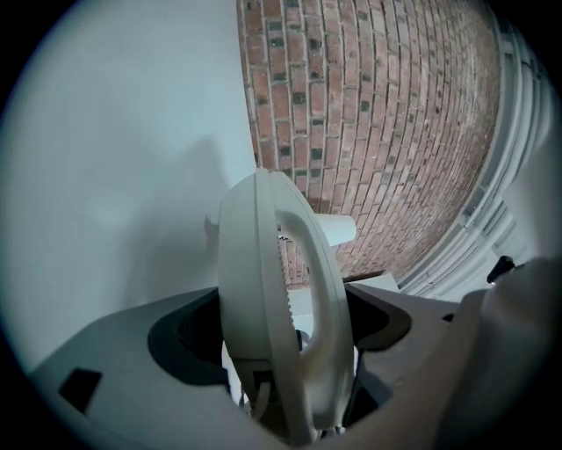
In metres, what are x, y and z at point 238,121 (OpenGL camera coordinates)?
(-0.103, 0.244, -0.264)

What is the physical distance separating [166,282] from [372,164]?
26.31 inches

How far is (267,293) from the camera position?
63 millimetres

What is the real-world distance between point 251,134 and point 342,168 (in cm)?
36.2

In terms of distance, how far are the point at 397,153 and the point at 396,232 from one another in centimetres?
58.5

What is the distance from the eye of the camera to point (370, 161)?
450 millimetres

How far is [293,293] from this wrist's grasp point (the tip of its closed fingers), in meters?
1.158

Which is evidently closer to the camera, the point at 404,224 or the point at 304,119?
the point at 304,119

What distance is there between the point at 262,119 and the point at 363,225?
2.354ft

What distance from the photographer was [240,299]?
6.3 centimetres

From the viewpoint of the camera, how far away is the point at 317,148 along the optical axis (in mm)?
426

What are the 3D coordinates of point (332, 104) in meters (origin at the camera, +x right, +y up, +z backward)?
(0.163, 0.382, -0.324)

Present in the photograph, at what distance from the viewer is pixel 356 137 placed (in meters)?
0.394

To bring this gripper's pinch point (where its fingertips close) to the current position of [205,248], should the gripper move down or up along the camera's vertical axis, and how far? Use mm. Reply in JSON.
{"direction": "up", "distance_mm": 25}

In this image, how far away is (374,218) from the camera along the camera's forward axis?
66.2 centimetres

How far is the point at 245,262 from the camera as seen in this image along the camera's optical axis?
0.071 m

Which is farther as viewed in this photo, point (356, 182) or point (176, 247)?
point (356, 182)

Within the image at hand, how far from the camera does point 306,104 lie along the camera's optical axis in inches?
12.90

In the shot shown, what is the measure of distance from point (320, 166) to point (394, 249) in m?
1.004

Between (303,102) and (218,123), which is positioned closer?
(218,123)

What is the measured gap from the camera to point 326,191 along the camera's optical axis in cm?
54.6

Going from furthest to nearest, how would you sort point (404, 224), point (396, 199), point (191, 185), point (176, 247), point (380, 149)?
point (404, 224) → point (396, 199) → point (380, 149) → point (191, 185) → point (176, 247)

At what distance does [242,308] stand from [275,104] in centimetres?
49.0

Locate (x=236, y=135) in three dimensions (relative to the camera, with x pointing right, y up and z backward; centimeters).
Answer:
(-10.0, 19.5, -25.6)

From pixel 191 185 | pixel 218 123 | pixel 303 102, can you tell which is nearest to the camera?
pixel 191 185

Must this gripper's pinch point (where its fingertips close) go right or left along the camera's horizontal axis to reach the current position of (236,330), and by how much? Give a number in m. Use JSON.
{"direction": "left", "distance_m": 0.031}

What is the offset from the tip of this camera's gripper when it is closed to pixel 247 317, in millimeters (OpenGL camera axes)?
(-25, 5, 52)
